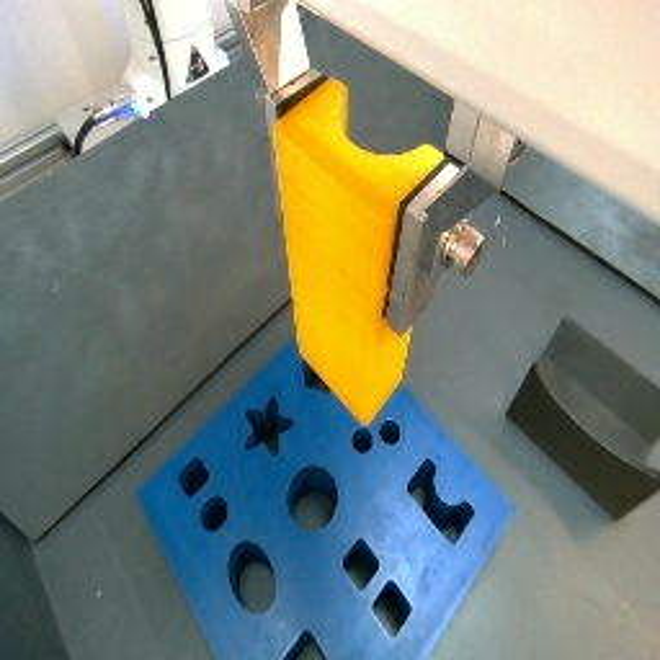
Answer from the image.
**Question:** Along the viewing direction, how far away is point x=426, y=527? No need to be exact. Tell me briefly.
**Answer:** Roughly 13 inches from the viewpoint.

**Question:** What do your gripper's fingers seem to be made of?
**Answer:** Metal, with dark pads

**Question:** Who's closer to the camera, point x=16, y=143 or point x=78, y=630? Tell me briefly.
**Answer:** It's point x=78, y=630.

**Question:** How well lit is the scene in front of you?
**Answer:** The scene is well lit, with the upper left corner looking very bright.

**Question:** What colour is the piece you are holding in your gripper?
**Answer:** The piece in the gripper is a bright yellow-orange.

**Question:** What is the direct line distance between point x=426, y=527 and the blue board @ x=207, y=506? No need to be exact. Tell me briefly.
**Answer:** Roughly 7 inches in a straight line.

